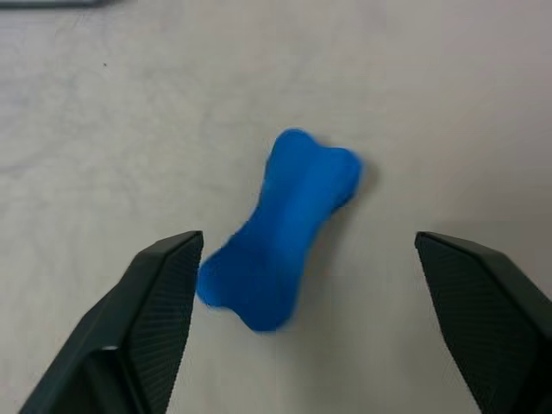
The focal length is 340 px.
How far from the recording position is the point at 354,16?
6.37 inches

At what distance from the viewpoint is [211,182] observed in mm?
137

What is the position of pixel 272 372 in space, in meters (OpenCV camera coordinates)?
(0.000, 0.049, 0.101)

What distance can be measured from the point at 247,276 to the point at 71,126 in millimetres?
102

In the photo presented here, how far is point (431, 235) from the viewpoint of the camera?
9.4 cm

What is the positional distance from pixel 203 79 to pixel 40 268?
0.330 ft

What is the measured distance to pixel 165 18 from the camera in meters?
0.159

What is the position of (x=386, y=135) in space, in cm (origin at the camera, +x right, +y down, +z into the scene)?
(4.9, -3.0, 14.4)

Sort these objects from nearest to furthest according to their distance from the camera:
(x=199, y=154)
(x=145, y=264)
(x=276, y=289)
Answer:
1. (x=145, y=264)
2. (x=276, y=289)
3. (x=199, y=154)

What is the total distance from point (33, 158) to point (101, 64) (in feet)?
0.167

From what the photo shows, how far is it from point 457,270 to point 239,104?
0.108 metres

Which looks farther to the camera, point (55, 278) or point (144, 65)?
point (144, 65)

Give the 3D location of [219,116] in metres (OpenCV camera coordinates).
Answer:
(-0.022, -0.039, 0.146)

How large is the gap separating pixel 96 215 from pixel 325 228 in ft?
0.293

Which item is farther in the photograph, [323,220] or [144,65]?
[144,65]

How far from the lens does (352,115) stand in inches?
5.79

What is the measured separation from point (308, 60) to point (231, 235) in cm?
8.8

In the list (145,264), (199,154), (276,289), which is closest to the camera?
(145,264)

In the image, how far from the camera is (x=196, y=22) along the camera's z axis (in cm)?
15.9

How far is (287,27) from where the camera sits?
0.524 ft

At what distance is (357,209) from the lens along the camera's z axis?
0.432 feet

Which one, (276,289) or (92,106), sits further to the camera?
(92,106)

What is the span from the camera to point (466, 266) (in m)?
0.076
